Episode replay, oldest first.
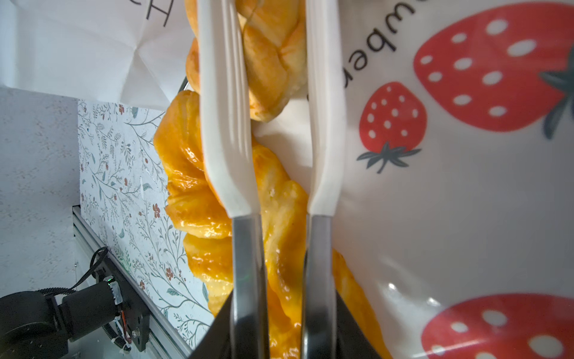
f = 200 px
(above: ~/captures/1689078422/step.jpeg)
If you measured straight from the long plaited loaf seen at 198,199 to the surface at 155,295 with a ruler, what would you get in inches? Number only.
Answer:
9.5
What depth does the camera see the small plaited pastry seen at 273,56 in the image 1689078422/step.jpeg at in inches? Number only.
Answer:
3.5
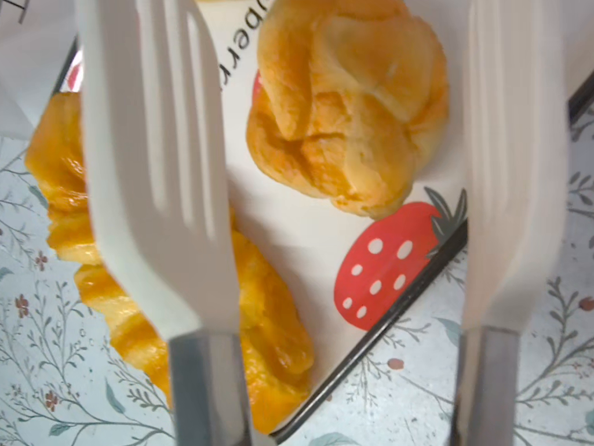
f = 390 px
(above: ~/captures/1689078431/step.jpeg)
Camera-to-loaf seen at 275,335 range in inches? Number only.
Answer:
6.9
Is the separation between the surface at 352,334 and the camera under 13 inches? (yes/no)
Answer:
Yes
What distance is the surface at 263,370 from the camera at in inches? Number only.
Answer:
6.6
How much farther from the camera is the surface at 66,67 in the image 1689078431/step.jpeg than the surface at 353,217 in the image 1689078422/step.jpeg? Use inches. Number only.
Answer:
6.9
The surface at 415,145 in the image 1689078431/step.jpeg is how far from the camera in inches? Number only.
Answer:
5.7
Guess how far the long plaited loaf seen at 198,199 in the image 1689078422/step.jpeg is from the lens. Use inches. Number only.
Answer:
5.4
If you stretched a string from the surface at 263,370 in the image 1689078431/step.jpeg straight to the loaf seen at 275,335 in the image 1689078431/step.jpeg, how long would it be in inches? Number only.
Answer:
0.6
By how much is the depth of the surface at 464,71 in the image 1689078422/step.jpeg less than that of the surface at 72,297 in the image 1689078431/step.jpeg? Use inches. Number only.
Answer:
9.0
